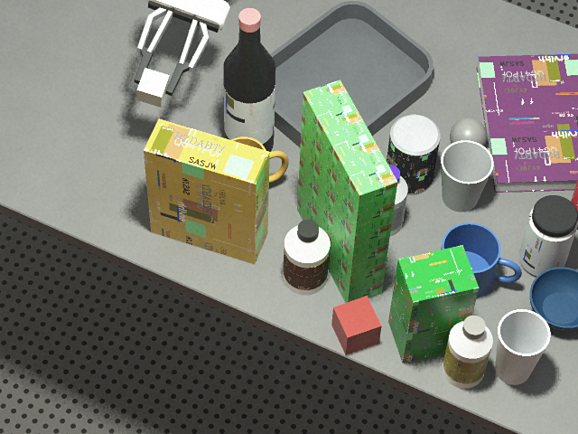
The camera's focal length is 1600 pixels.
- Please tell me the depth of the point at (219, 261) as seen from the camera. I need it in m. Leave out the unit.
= 2.36
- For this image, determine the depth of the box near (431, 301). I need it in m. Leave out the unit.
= 2.14
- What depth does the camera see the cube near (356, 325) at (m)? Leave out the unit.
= 2.25
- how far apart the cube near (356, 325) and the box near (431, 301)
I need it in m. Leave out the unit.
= 0.15
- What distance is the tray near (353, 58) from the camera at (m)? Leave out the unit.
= 2.56
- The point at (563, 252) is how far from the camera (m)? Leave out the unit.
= 2.30
